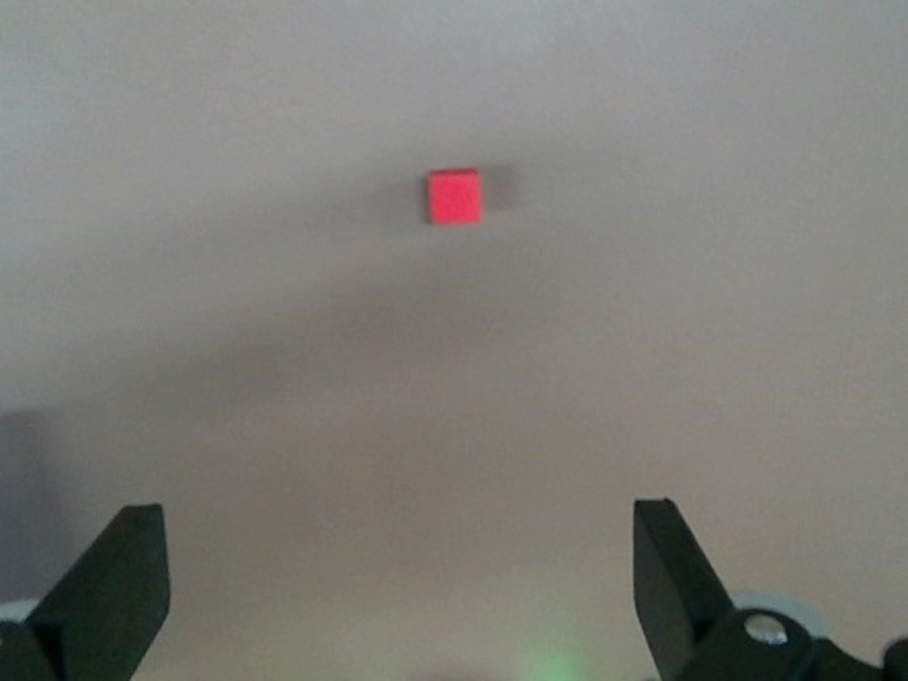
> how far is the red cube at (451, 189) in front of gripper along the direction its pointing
0.433 meters
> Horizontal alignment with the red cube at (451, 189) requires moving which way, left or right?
right
